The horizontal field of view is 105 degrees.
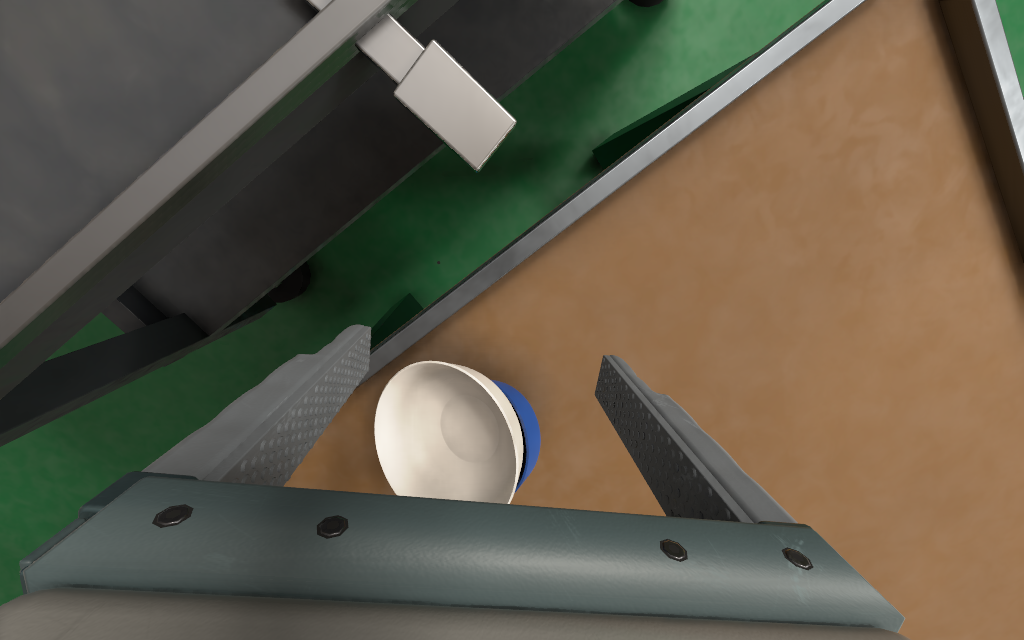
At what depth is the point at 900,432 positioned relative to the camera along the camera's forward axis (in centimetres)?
43.7

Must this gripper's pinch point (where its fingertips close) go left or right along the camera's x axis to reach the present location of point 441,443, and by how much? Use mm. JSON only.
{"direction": "left", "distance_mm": 53}

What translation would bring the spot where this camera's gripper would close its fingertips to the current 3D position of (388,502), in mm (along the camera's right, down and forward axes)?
(-9, 11, -136)

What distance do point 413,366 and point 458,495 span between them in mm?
125

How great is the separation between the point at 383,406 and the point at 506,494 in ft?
0.421

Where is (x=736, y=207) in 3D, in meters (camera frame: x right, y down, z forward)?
(0.203, -0.102, 0.355)

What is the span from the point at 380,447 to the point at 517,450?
0.136 m

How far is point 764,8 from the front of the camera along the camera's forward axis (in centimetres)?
100.3

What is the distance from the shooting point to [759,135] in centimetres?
33.9

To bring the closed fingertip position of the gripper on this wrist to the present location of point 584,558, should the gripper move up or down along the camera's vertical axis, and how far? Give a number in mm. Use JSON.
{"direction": "down", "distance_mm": 17}

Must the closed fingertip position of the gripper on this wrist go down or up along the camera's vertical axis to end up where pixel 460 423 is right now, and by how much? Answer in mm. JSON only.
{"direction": "down", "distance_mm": 71}

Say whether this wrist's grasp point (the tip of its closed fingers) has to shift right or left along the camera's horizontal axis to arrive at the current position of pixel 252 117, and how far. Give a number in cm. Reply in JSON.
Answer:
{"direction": "left", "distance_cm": 12.2}

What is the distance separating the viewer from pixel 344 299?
112.9 cm

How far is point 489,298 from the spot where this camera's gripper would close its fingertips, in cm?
16.0

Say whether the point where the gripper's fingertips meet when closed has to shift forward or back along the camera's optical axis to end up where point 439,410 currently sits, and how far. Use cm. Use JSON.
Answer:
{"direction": "forward", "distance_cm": 15.6}

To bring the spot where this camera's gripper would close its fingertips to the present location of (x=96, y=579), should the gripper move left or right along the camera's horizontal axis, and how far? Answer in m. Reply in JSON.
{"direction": "left", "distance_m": 0.041}

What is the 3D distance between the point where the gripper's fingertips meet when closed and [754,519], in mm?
134

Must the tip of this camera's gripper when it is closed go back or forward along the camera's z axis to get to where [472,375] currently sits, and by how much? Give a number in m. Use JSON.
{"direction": "forward", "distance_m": 0.085}

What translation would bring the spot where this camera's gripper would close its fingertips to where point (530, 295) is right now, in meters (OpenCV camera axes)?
(0.030, -0.045, 0.157)

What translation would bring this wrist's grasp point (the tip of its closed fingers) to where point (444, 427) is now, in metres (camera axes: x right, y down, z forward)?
(-0.050, 0.077, 0.157)
